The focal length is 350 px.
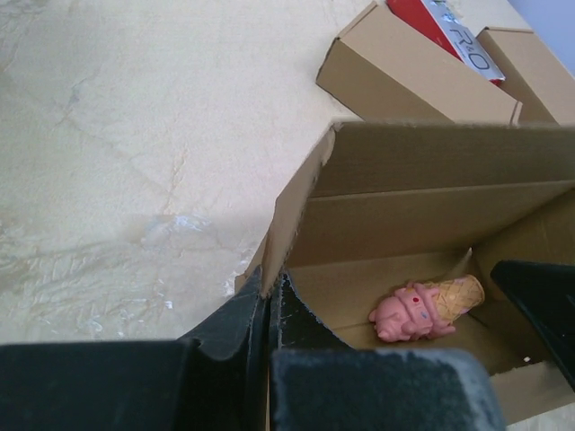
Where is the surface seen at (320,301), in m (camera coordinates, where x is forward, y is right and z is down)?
(0.220, 0.017, 0.052)

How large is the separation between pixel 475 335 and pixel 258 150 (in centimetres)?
21.2

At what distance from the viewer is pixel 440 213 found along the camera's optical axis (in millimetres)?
180

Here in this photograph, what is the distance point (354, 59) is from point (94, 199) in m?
0.240

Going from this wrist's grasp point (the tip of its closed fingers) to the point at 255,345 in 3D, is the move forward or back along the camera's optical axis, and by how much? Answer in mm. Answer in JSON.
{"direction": "back", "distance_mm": 69}

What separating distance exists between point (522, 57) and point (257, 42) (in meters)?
0.300

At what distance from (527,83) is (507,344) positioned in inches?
11.32

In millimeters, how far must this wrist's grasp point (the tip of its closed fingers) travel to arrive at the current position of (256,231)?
109

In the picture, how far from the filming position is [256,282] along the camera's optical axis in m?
0.123

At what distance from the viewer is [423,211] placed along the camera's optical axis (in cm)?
17.1

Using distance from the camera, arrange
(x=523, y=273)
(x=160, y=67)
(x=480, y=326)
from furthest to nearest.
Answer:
(x=160, y=67) > (x=480, y=326) > (x=523, y=273)

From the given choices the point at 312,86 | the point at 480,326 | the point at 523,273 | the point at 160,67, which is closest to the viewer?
the point at 523,273

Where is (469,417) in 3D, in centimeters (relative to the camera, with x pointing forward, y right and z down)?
(2.9, 1.5, 1.7)

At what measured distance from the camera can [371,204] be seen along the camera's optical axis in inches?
5.81

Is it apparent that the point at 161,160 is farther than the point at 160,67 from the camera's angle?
No

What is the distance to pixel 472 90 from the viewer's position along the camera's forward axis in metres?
0.332

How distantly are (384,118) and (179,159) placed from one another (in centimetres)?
19.2

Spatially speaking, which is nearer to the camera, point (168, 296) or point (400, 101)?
point (168, 296)

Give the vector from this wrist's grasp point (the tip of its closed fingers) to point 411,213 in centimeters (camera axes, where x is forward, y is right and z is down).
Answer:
(2.1, 6.5, -2.7)

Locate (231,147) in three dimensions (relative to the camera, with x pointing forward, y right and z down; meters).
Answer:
(0.283, -0.050, -0.057)

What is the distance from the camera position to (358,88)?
0.326m

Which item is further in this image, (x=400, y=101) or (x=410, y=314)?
(x=400, y=101)

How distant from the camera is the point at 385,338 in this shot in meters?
0.219

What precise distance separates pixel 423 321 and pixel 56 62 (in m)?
0.329

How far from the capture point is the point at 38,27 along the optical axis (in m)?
0.281

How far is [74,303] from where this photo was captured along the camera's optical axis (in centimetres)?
20.0

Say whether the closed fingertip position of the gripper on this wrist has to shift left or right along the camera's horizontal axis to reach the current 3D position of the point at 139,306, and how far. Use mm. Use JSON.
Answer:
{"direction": "left", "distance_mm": 84}
